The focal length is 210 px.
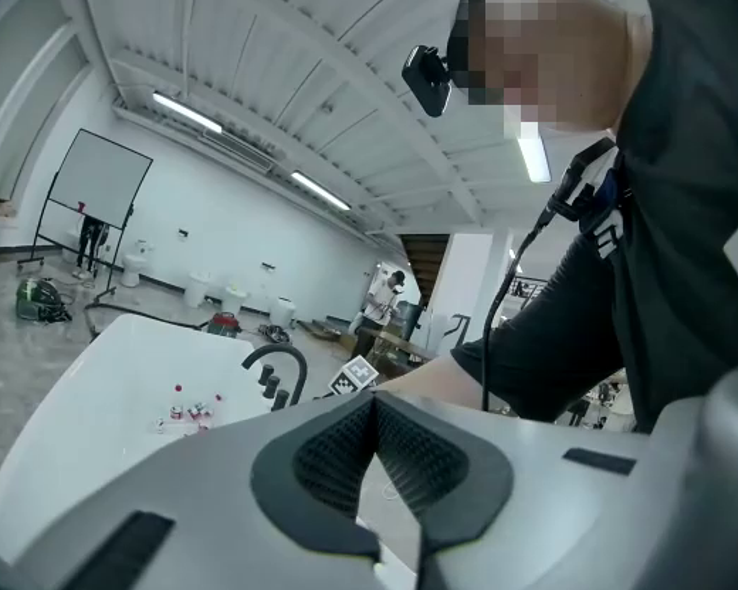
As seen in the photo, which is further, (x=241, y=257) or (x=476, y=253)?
(x=241, y=257)

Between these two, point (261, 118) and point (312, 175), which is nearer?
point (261, 118)

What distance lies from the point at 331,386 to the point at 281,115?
10.942 feet

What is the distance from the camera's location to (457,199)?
2565 millimetres

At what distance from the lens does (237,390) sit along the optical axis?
98.4cm

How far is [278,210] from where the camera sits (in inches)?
169.51

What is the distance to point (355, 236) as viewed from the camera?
5499mm

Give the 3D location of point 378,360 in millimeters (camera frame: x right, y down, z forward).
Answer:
(162, 1182, 3739)

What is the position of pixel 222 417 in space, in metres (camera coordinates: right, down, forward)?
(-0.826, 0.695, 0.984)

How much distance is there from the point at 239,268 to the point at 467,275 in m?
4.501

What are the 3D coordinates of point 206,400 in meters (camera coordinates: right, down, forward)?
(-0.937, 0.616, 1.004)

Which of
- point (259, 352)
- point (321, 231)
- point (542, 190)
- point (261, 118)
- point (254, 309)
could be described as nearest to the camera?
point (259, 352)

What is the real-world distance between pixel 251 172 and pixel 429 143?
332.3 centimetres

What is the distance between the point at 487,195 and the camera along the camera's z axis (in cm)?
256.8

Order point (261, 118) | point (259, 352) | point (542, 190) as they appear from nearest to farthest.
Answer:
point (259, 352), point (542, 190), point (261, 118)

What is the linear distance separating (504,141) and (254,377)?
275.6 centimetres

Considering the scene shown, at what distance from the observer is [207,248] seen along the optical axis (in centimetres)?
359.7

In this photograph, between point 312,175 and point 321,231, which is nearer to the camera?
point 312,175

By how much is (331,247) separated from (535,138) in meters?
4.684

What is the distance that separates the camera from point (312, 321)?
539.4 cm

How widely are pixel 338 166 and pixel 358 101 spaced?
1.479 metres

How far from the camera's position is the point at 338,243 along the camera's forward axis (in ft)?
17.570

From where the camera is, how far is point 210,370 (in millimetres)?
1045
